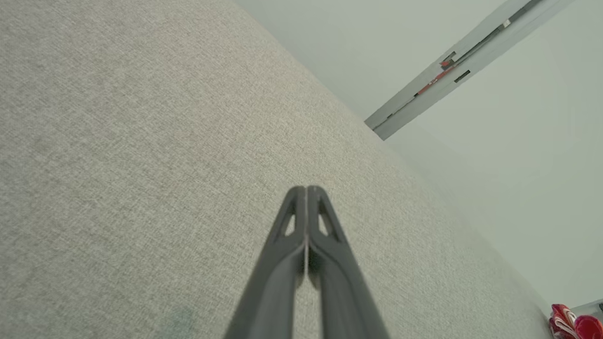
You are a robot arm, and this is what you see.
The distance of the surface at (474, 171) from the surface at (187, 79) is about 77cm.
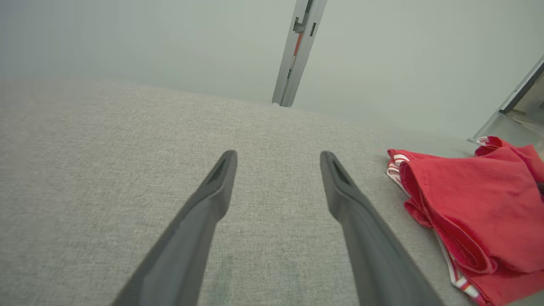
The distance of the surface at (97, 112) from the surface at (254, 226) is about 24cm.
